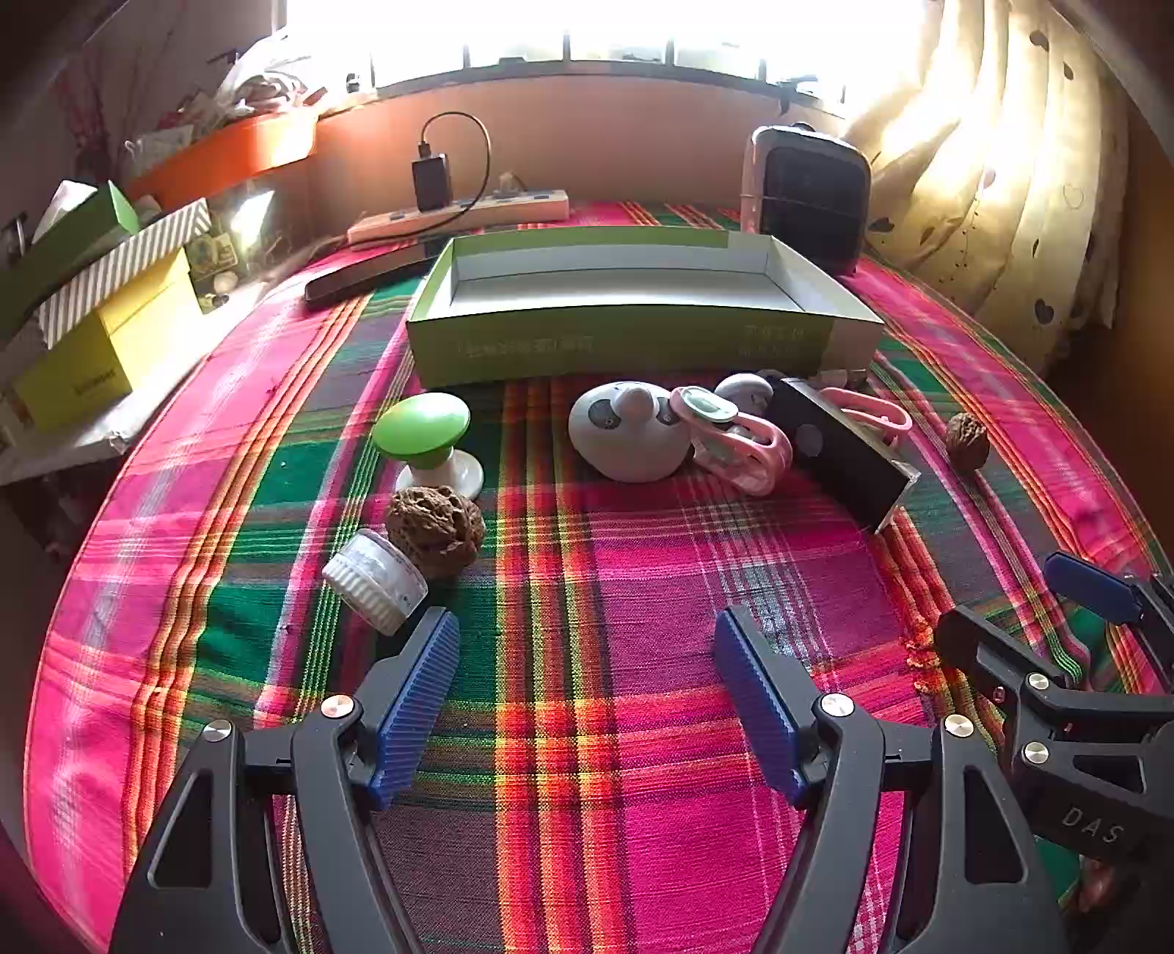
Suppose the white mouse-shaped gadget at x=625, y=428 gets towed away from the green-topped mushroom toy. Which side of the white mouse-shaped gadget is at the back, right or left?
left
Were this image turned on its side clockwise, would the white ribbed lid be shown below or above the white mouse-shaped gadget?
above
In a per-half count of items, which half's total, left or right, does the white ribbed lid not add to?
right
